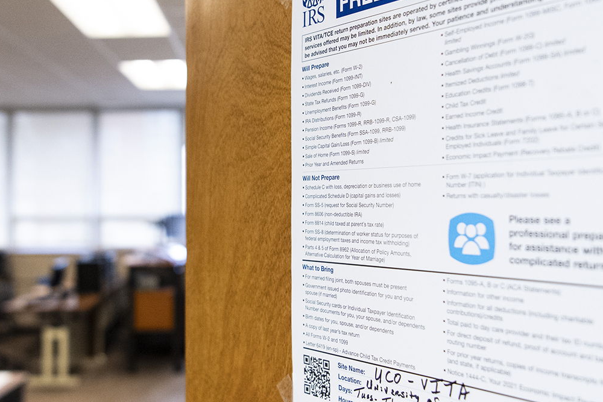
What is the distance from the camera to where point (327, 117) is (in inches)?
31.7

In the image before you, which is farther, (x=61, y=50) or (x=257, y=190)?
(x=61, y=50)

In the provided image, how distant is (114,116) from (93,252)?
2.09 metres

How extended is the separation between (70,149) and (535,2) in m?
9.26

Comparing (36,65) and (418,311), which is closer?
(418,311)

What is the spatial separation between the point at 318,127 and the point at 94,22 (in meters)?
4.39

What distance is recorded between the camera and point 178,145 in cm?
915

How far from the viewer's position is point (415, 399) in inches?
28.3

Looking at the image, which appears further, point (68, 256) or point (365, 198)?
point (68, 256)

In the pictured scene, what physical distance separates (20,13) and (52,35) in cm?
68

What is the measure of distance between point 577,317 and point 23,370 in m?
6.93

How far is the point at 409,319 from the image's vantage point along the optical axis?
0.72 m

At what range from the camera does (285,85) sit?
857mm

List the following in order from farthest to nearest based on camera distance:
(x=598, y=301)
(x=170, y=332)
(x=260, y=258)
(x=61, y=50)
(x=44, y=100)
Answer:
(x=44, y=100) → (x=170, y=332) → (x=61, y=50) → (x=260, y=258) → (x=598, y=301)

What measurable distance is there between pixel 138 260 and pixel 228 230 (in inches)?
263

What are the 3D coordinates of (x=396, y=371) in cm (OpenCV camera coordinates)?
(10, 19, 74)

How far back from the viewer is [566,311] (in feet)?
1.98

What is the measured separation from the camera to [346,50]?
787mm

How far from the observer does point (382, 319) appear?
29.5 inches

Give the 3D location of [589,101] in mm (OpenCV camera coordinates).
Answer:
(251, -89, 591)

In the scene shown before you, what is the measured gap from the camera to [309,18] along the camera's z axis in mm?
831

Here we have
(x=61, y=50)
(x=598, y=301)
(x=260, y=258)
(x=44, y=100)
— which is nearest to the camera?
(x=598, y=301)

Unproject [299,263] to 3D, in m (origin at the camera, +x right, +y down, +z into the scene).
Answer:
(-0.01, 0.08, 0.84)
